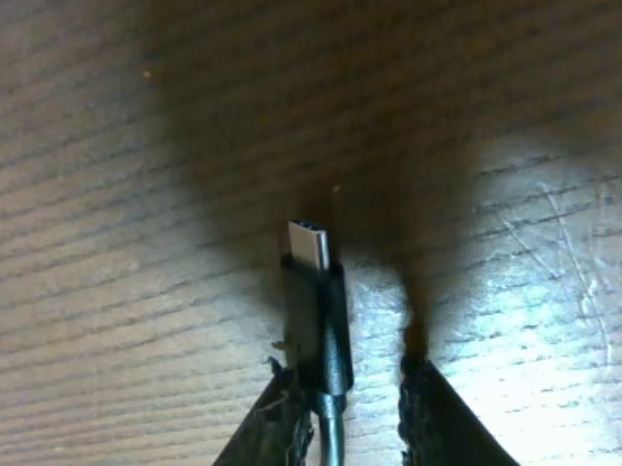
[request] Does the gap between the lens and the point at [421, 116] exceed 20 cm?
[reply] No
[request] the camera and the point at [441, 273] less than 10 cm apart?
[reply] Yes
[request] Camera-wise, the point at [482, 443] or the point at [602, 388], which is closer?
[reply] The point at [482, 443]
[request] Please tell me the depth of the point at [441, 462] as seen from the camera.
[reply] Roughly 6.5 cm
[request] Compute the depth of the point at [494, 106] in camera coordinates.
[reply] Roughly 6.9 cm
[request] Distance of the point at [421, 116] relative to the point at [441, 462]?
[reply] Roughly 4.7 cm
